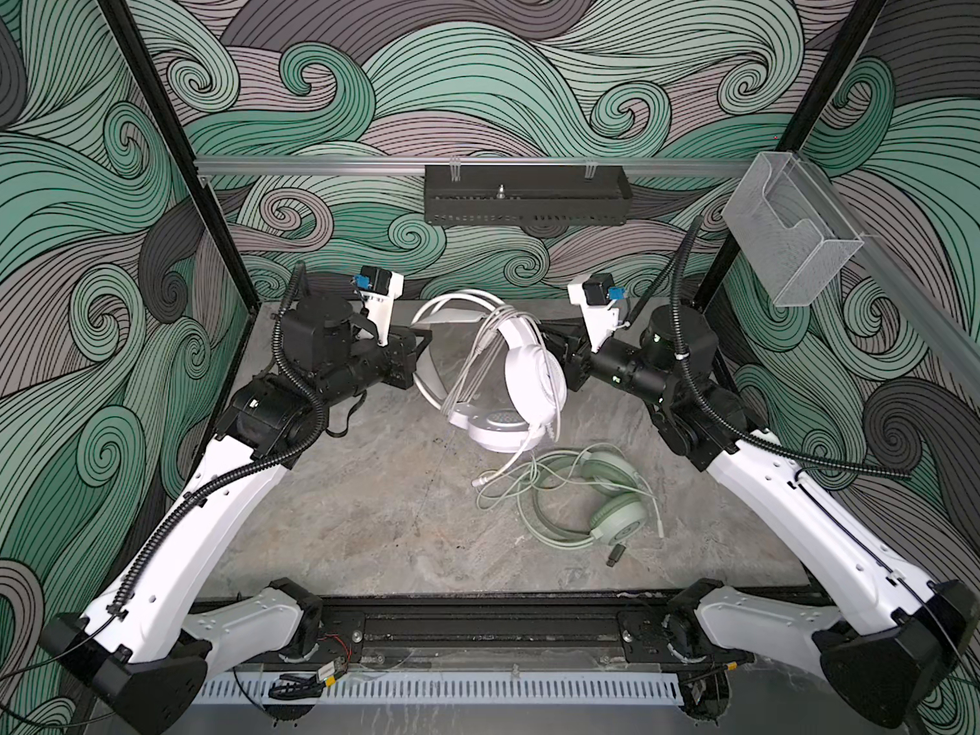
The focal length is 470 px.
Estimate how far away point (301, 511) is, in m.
0.891
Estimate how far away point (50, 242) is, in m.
0.658
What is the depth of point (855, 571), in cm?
40.5
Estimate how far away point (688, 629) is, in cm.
64.9
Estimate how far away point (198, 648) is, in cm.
44.8
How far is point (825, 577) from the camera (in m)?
0.431
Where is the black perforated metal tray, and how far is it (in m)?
(534, 198), 0.977 m
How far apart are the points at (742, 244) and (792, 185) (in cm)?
13.1
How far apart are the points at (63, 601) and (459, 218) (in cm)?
95.0
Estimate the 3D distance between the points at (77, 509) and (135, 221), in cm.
48.2
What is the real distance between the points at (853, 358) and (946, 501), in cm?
25.1
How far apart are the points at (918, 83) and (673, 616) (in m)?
0.867
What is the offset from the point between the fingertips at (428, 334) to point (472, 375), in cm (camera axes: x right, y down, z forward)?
5.9, 5.2, -7.8
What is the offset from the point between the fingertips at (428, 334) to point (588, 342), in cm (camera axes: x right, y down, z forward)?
20.2, 1.1, -8.2
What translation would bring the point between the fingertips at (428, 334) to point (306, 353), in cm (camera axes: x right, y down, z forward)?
-10.8, 2.1, -20.2
